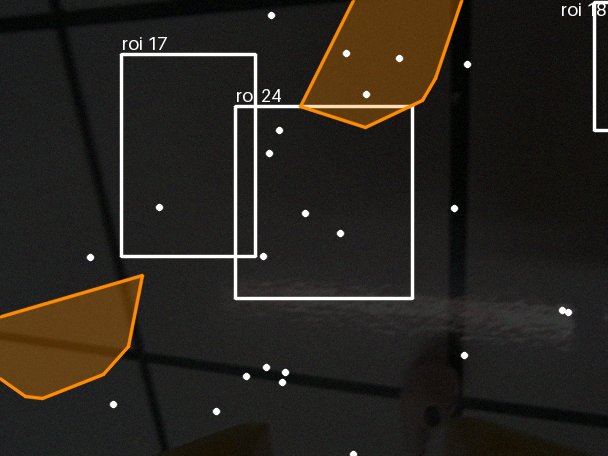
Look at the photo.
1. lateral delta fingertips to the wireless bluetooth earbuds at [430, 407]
right by 1.8 centimetres
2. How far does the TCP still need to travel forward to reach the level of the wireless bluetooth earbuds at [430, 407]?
2.7 centimetres
